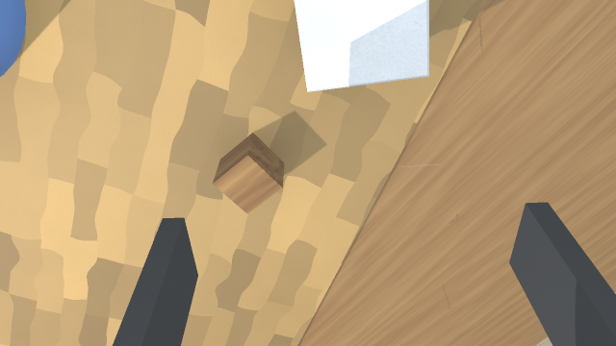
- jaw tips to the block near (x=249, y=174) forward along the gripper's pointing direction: 6 centimetres
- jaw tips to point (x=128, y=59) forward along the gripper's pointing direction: 9 centimetres
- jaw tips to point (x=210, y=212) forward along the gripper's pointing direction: 8 centimetres
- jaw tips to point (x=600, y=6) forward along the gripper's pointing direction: 9 centimetres
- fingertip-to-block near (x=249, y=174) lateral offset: 4 centimetres left
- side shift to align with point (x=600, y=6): 10 centimetres right
